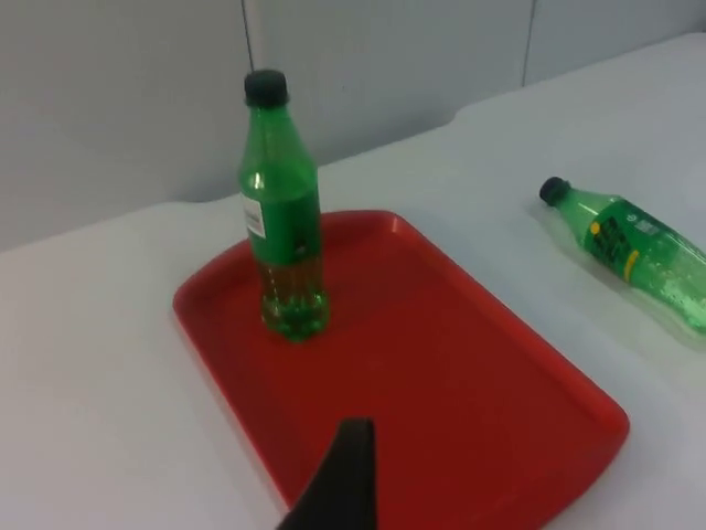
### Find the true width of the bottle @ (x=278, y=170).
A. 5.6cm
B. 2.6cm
A.

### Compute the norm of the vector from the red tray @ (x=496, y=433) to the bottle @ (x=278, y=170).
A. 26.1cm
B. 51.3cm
A.

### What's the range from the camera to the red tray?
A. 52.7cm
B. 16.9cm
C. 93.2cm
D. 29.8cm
A.

